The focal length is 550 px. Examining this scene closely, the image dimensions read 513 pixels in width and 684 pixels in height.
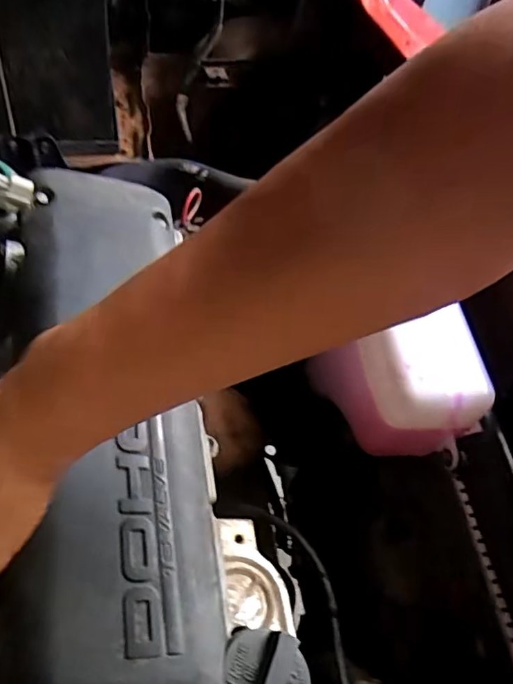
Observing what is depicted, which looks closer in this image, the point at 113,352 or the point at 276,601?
the point at 113,352

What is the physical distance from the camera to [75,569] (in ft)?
0.815

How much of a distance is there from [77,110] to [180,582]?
0.548 meters

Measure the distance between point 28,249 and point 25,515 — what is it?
0.208 m

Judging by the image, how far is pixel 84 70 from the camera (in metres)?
0.595

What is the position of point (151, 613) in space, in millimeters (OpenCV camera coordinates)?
(-53, 138, 256)

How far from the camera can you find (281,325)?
0.728ft

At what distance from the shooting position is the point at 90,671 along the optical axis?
0.227m

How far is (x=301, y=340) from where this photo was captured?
0.231 meters

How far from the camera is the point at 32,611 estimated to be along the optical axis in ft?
0.746

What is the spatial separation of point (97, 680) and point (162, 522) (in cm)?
8.5

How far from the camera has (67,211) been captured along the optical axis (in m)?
0.386

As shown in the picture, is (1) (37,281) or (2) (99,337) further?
(1) (37,281)

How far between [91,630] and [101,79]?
565 millimetres

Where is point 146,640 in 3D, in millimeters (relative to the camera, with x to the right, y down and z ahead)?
(-54, 147, 247)

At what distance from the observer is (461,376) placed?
42.0 cm

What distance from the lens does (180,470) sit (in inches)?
12.21

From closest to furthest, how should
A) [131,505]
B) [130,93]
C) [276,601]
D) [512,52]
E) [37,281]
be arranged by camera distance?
[512,52] → [131,505] → [37,281] → [276,601] → [130,93]

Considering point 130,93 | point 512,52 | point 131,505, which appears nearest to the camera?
point 512,52

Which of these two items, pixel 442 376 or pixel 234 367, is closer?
pixel 234 367

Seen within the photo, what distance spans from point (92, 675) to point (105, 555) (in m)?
0.056

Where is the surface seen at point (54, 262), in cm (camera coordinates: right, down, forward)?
(-13.4, -5.1, 35.4)

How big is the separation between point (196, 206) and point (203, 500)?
0.336 metres
